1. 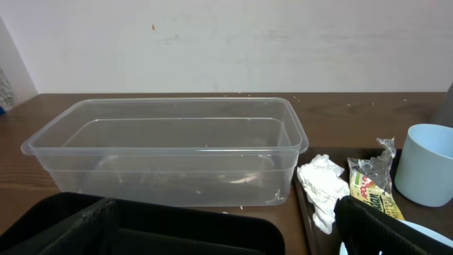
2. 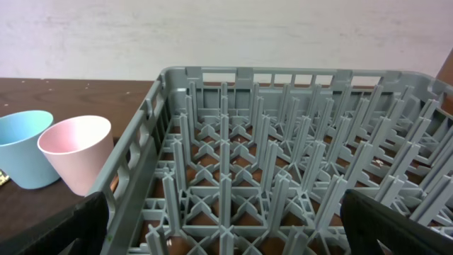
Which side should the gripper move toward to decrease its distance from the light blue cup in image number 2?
left

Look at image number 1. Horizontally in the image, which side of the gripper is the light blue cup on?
right

